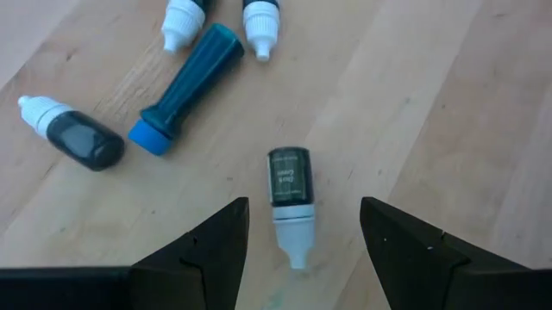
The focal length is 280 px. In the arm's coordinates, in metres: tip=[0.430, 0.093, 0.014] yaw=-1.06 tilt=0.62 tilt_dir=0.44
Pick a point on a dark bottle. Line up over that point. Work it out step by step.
Dark bottle: at (290, 191)
Going straight down, the gripper lands at: (302, 207)
Offset right in the picture: about -0.005 m
Offset up in the picture: about 0.007 m
Picture right, in the arm's axes = (cos(yaw), sin(yaw)) = (cos(-1.06), sin(-1.06)) = (0.489, -0.872)
Picture up, in the arm's axes = (-sin(yaw), cos(yaw)) = (0.872, 0.489)
Move = offset right * picture right + offset up * picture up = -0.005 * (0.489, -0.872) + 0.007 * (0.872, 0.489) = (0.004, 0.008) m
Target = tip + move = (0.430, 0.093) + (0.004, 0.008) = (0.434, 0.101) m
Distance to move = sqrt(0.004^2 + 0.008^2) = 0.009 m
Already lined up (within 0.02 m)? 0.009 < 0.02, so yes
